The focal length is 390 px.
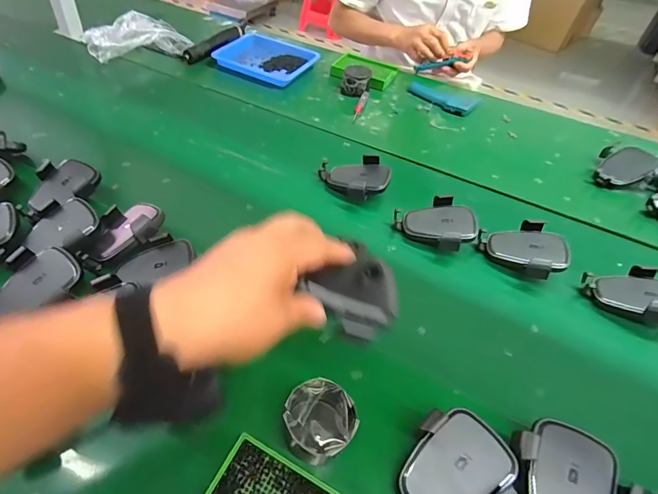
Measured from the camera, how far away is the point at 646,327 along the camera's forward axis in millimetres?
563

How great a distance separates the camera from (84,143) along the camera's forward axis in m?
0.921

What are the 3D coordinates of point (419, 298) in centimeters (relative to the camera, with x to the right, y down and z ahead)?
(11.8, 6.9, 53.7)

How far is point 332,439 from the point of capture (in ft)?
1.115

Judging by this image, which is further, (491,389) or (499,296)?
(499,296)

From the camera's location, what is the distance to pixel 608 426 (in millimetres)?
420

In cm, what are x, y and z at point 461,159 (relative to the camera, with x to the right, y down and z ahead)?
(24.8, -16.8, 77.2)

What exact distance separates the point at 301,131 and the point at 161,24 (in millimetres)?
572

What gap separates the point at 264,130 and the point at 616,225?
2.064ft

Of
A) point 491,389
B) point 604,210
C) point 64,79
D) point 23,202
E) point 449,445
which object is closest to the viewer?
point 449,445

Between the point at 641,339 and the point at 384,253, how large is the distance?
33.6cm

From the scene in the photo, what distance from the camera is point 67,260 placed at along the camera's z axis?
42.9 cm

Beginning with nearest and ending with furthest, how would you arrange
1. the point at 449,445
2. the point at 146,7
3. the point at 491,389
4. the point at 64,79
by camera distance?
the point at 449,445
the point at 491,389
the point at 64,79
the point at 146,7

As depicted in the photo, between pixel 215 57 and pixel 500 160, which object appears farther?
pixel 215 57

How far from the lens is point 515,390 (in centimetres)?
46.0

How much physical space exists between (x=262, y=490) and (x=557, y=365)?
36.0cm

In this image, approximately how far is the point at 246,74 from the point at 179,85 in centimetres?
16.8

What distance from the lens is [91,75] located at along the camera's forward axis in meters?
0.931

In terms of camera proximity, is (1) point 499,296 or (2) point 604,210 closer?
(1) point 499,296

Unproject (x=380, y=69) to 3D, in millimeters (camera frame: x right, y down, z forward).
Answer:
(118, -426, 950)

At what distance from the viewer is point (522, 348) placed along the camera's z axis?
500 millimetres

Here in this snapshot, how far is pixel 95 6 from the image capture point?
0.977 m

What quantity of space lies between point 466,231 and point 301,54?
678 mm
